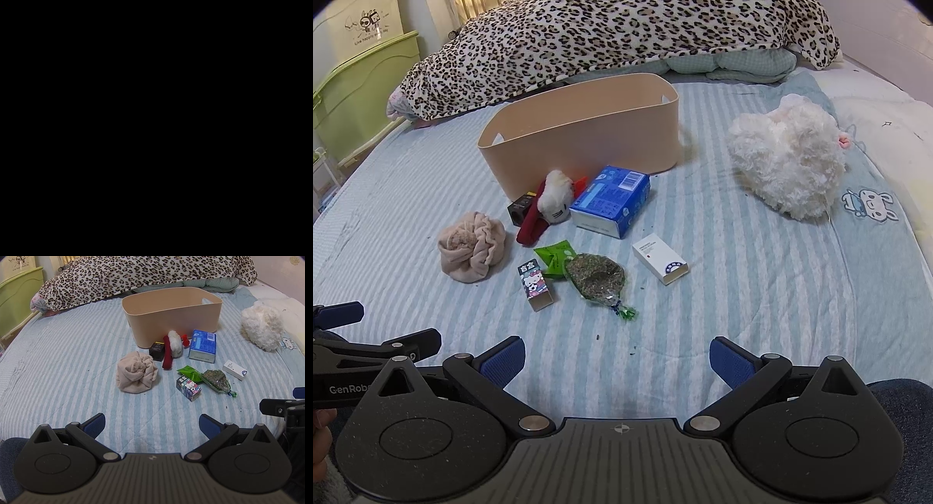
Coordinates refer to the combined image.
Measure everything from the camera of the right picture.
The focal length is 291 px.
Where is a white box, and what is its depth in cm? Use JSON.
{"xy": [659, 262], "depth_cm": 29.6}
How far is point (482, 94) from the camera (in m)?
0.728
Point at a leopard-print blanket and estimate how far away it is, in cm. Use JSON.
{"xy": [615, 43], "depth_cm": 58.7}
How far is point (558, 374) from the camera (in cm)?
26.0
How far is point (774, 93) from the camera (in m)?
0.577
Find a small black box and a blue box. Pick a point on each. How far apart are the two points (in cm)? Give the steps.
Small black box: pixel (520, 210), depth ≈ 36.7 cm
Blue box: pixel (612, 201), depth ≈ 33.5 cm
Gap in the image plane ≈ 12.4 cm
Depth gap = 36.7 - 33.5 = 3.2 cm
Straight-line distance = √(gap in the image plane² + depth gap²) = √(12.4² + 3.2²) = 12.8 cm
